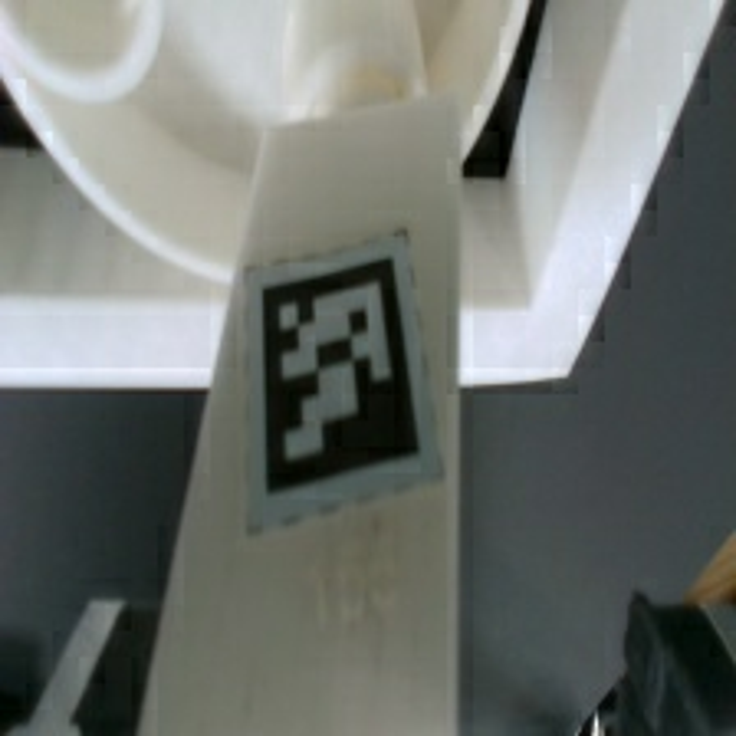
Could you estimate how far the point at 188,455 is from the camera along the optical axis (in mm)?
208

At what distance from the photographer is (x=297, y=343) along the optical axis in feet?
0.228

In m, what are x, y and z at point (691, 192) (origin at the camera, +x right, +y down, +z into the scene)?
(0.102, -0.031, 0.166)

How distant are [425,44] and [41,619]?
0.258 metres

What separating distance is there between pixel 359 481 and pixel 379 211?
0.025 m

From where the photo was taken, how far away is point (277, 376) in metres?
0.068

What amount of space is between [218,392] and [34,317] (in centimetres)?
7.9

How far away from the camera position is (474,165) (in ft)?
0.476

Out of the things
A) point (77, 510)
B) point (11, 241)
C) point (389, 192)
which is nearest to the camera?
point (389, 192)

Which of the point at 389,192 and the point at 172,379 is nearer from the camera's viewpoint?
the point at 389,192

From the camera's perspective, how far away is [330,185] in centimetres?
7.9

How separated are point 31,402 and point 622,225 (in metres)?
0.193

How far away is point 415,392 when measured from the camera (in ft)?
0.215

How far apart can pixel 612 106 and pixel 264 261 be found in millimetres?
77

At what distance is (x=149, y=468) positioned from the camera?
21.0 centimetres

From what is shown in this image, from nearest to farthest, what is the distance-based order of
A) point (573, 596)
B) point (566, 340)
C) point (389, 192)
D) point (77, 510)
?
point (389, 192) → point (566, 340) → point (77, 510) → point (573, 596)

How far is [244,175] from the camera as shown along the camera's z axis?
129 millimetres

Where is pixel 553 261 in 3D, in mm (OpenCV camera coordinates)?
(45, -14, 130)

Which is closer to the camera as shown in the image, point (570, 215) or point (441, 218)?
point (441, 218)

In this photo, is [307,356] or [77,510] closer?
[307,356]

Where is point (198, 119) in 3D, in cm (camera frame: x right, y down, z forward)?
(-4.1, -3.2, 12.3)

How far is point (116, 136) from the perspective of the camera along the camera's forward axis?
0.109 m

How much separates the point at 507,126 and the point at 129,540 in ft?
0.630
